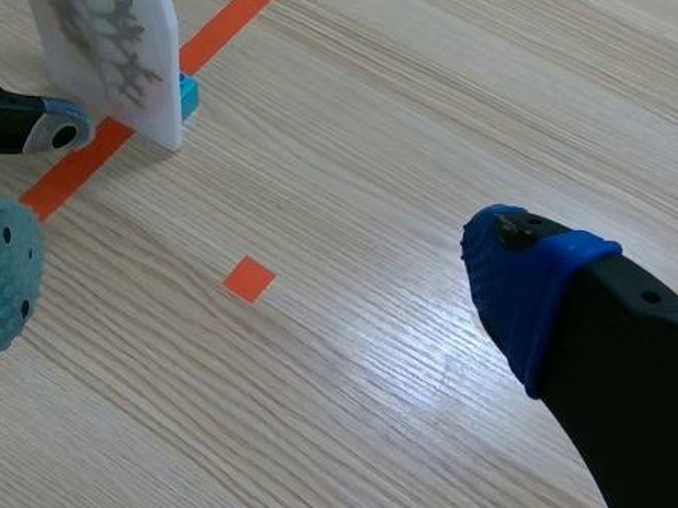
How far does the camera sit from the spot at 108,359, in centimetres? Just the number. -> 28.2
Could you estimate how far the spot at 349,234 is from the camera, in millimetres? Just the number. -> 330
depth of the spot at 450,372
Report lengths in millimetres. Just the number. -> 305
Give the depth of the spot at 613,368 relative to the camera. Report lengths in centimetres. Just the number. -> 8.4
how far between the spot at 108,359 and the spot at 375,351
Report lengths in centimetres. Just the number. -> 12.9
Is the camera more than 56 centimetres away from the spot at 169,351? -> no
